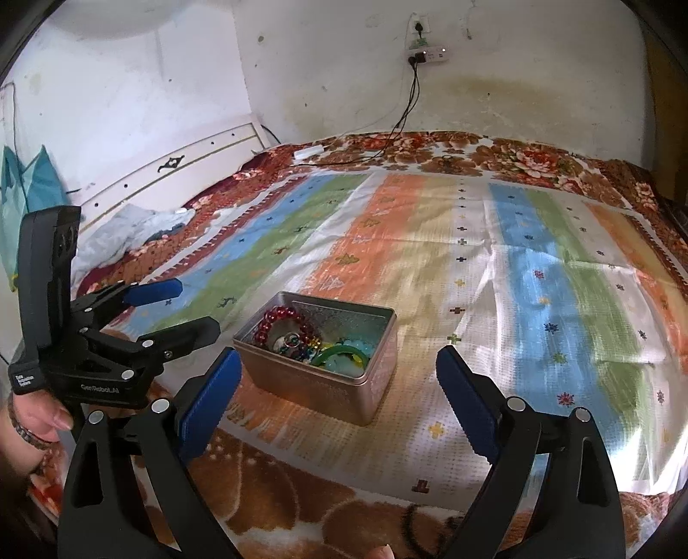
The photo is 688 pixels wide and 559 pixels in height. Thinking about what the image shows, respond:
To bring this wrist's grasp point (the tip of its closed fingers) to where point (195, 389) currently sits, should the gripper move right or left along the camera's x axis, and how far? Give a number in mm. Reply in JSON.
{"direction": "left", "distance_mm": 52}

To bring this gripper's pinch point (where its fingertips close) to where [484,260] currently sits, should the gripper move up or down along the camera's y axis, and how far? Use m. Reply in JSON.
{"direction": "up", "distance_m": 0.070}

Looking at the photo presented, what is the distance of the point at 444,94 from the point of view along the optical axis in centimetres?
83.0

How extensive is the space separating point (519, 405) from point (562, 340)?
276 millimetres

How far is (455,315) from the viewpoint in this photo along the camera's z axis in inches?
12.00

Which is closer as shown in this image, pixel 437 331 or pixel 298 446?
pixel 298 446

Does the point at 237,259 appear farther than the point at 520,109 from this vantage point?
No

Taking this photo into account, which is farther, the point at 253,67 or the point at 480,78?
the point at 253,67

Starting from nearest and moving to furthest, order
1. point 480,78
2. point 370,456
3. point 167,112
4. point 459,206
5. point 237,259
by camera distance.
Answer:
point 370,456 → point 237,259 → point 459,206 → point 480,78 → point 167,112

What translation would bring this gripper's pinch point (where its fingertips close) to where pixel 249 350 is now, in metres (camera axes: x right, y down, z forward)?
(-0.087, 0.026, 0.098)

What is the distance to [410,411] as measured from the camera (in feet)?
0.695

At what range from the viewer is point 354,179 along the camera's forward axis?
0.792 meters

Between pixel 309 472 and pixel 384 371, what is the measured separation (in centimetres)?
11.1

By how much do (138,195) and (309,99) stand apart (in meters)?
0.900

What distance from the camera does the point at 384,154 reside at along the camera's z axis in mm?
954

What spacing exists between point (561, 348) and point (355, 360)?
254 millimetres

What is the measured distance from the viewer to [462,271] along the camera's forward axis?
0.371 meters

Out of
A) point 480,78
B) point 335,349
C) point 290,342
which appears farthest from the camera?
point 480,78

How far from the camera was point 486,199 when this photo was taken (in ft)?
1.857

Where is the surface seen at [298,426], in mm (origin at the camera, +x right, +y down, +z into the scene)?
(-41, 134, 217)

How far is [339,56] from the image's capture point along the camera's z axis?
0.875m

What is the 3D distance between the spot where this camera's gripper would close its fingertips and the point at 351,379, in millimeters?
63

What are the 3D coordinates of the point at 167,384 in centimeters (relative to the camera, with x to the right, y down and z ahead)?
(-22.8, 13.3, 27.0)

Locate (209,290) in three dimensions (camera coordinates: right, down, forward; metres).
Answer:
(-0.234, 0.016, 0.422)

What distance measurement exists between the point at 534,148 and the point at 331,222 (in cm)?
89.1

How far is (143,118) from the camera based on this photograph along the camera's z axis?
27.02 inches

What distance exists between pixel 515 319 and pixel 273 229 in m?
0.516
